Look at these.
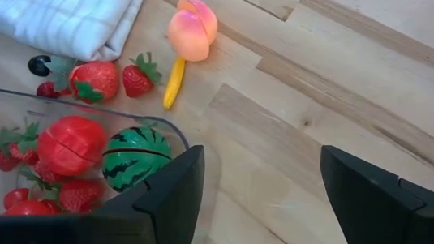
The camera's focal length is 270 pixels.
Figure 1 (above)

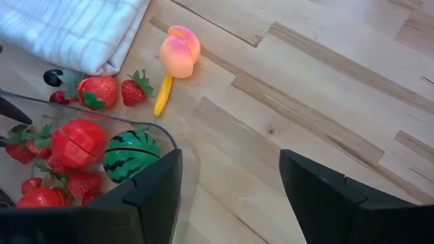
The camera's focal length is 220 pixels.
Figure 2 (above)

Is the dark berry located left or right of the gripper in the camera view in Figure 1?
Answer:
Left
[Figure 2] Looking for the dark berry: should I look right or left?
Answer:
Left
